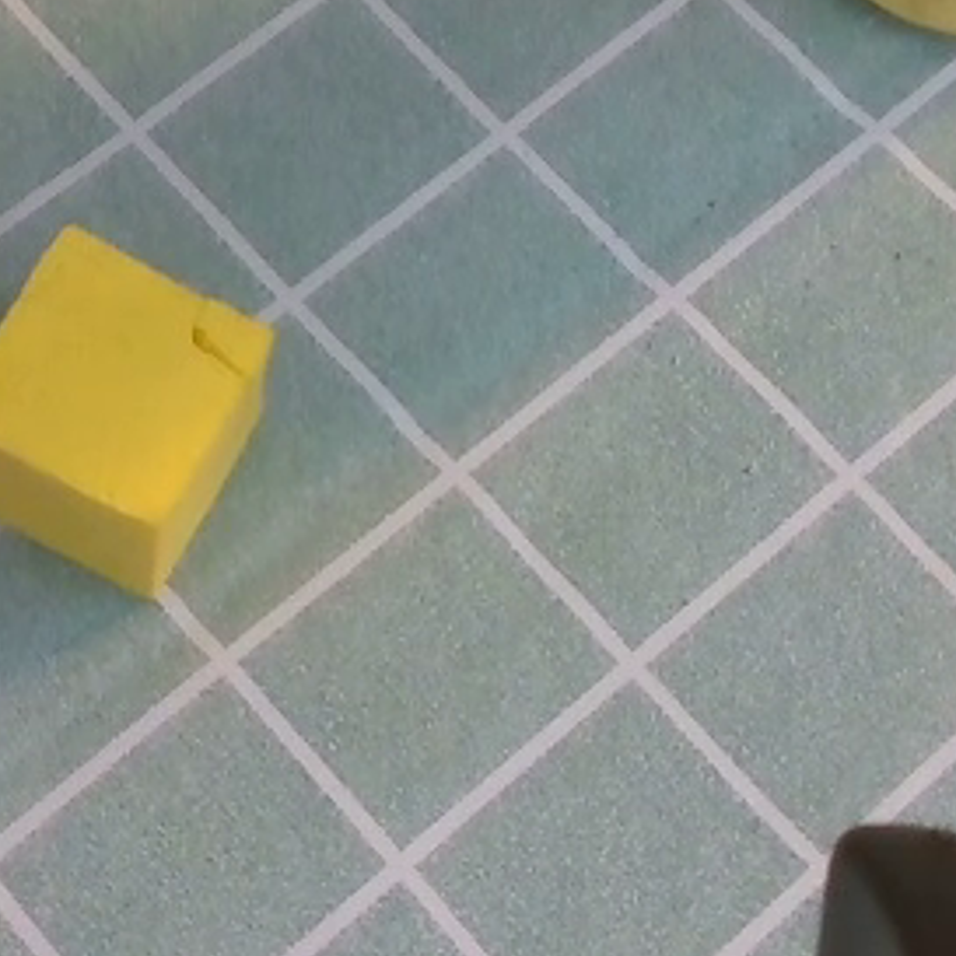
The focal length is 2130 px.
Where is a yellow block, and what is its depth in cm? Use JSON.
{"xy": [110, 404], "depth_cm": 31.1}
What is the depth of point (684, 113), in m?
0.377
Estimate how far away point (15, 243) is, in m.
0.363
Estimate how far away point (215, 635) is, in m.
0.337
